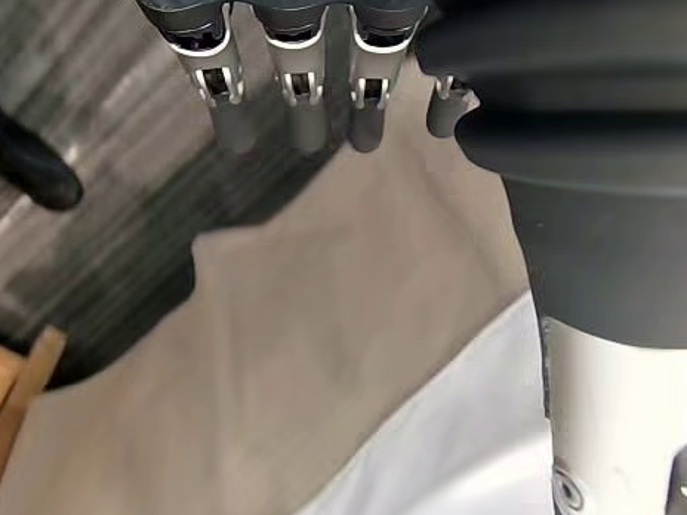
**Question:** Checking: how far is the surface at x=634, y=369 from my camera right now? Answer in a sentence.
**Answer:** In this image, the depth of the surface at x=634, y=369 is roughly 2.5 in.

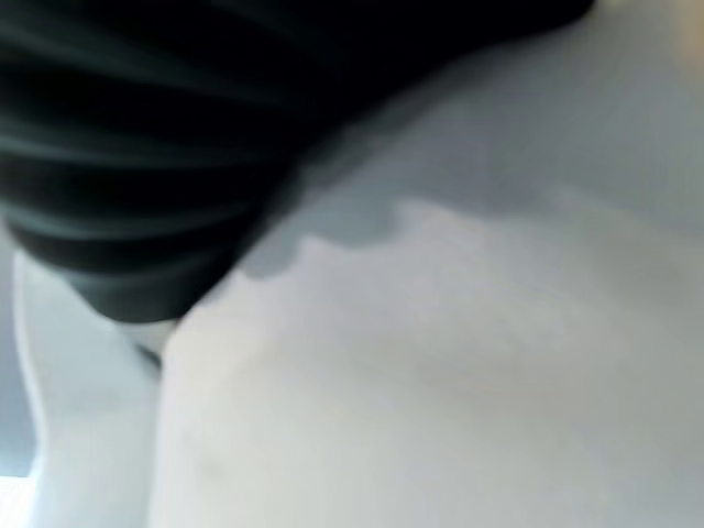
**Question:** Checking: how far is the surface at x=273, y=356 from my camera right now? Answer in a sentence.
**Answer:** In this image, the depth of the surface at x=273, y=356 is roughly 2.9 in.

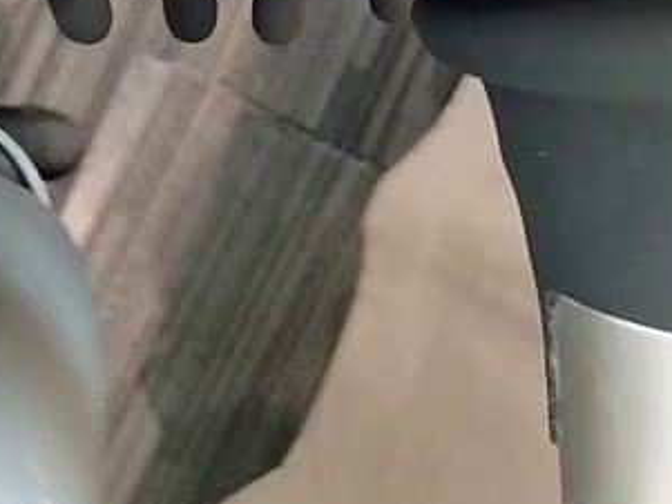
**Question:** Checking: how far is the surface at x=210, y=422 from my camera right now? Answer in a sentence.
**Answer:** In this image, the depth of the surface at x=210, y=422 is roughly 25.6 in.

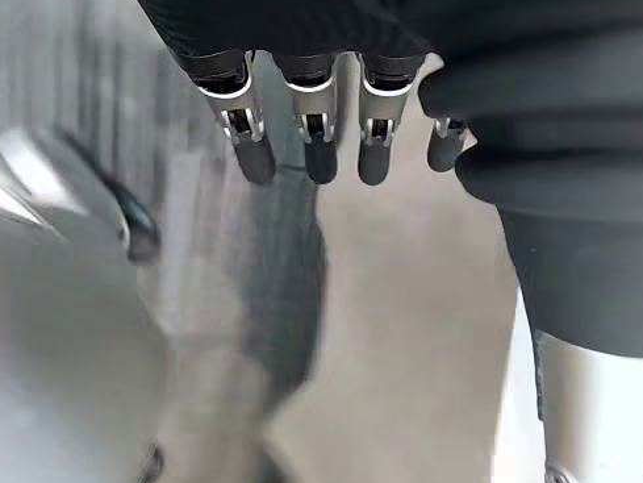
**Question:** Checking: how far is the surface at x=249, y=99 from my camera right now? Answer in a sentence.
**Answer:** In this image, the depth of the surface at x=249, y=99 is roughly 5.3 in.

